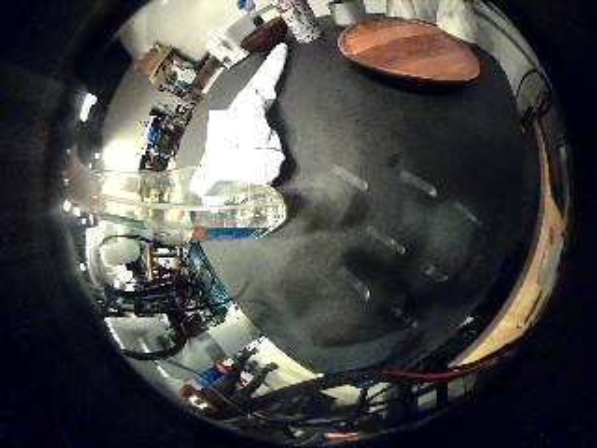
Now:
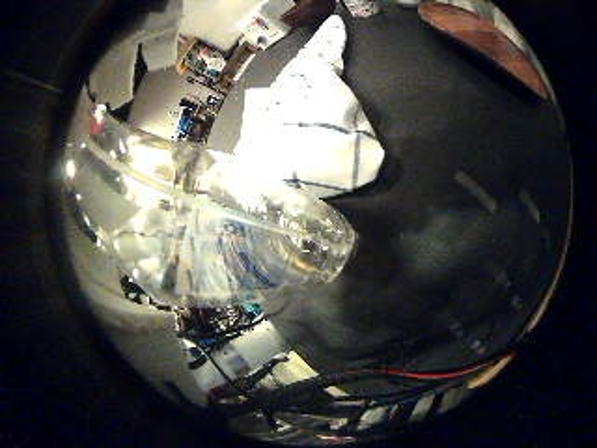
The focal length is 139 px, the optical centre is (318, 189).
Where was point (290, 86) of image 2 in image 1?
[235, 117]
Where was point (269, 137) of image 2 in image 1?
[221, 153]
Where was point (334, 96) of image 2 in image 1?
[255, 126]
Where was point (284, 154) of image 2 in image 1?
[228, 165]
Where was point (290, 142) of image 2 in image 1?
[231, 157]
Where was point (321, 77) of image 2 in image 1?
[252, 111]
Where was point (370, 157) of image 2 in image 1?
[273, 164]
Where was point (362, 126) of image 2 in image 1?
[272, 144]
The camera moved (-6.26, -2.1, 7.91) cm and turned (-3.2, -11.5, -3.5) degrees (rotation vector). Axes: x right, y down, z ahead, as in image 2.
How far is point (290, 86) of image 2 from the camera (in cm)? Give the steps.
Match in image 1: (235, 117)
Lens distortion: too large to triangulate
Depth by eye ≈ 15.0 cm
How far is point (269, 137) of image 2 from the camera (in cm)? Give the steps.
Match in image 1: (221, 153)
Lens distortion: too large to triangulate
Depth by eye ≈ 15.1 cm
